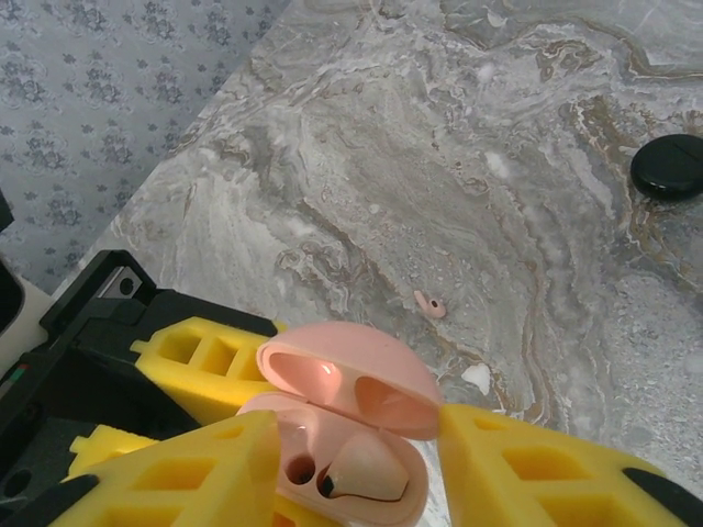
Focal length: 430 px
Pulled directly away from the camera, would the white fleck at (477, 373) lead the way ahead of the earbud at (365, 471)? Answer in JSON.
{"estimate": "yes"}
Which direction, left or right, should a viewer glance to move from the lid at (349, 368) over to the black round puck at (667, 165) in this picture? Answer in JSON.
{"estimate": "right"}
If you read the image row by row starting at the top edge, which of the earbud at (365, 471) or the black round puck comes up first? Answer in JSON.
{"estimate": "the black round puck"}
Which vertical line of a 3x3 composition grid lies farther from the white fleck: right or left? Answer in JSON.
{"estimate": "left"}
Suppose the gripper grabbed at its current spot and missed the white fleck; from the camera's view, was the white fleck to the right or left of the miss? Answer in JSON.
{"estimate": "right"}
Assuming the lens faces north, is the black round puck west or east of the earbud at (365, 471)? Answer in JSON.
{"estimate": "east"}
